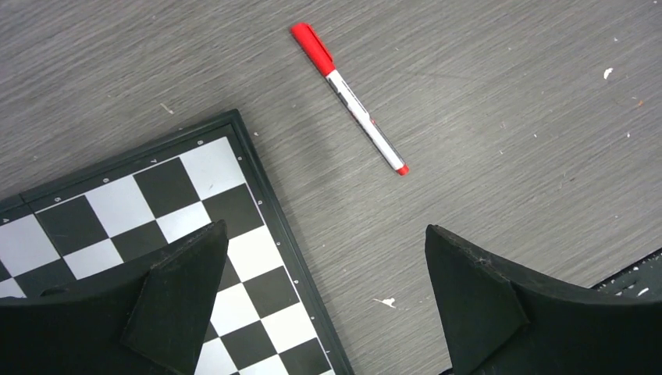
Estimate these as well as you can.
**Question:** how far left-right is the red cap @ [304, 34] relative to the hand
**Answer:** 1.6 centimeters left

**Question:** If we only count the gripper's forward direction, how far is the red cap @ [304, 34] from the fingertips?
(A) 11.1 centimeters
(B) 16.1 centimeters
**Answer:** B

